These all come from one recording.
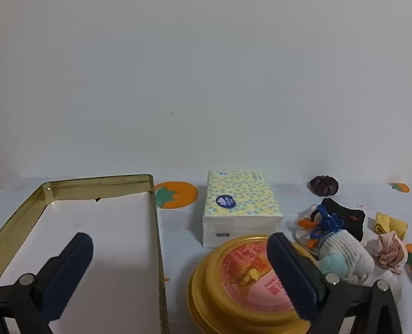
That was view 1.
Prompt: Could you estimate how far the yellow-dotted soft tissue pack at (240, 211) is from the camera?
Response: 0.228 meters

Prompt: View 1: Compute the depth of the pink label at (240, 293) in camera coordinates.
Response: 0.124 meters

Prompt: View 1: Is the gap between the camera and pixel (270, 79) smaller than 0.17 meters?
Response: No

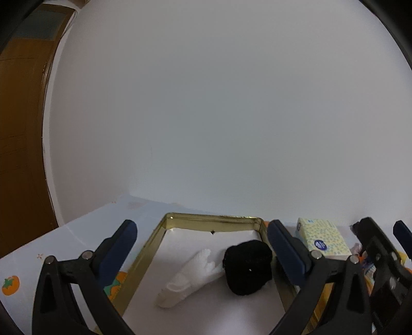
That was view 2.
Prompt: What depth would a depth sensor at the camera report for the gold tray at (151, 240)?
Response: 0.218 meters

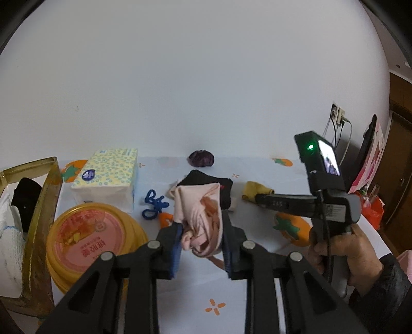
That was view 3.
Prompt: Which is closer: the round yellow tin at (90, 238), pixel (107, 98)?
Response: The round yellow tin at (90, 238)

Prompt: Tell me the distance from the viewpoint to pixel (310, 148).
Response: 0.153 meters

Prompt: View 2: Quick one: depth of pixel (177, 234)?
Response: 0.294 meters

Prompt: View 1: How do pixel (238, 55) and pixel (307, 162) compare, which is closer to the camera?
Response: Pixel (238, 55)

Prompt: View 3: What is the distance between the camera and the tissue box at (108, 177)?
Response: 0.191 meters

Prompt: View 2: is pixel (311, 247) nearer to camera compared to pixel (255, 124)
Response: Yes

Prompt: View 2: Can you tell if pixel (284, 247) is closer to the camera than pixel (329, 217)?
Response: Yes

